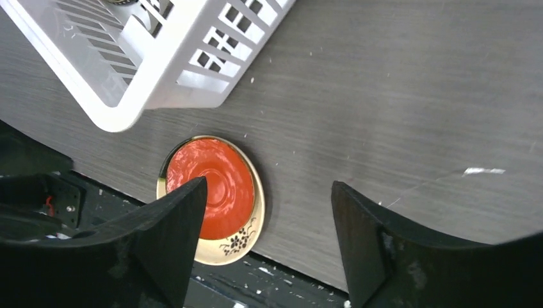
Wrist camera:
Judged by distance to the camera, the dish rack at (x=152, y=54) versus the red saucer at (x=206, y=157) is closer.
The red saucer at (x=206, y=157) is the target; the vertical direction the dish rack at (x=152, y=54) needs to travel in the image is down.
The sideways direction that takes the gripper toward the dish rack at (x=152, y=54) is left.
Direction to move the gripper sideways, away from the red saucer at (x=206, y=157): right.
